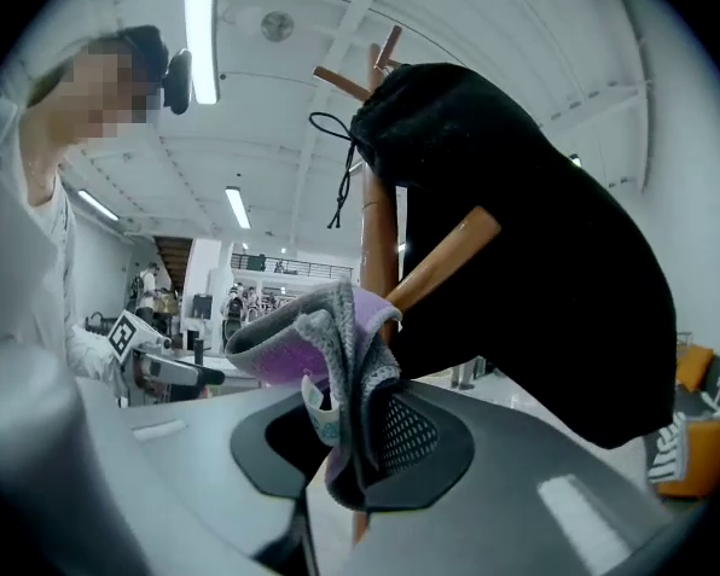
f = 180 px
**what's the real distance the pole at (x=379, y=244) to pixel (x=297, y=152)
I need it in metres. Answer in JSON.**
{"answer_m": 2.33}

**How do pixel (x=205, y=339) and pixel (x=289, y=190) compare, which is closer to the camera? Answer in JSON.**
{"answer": "pixel (x=289, y=190)"}

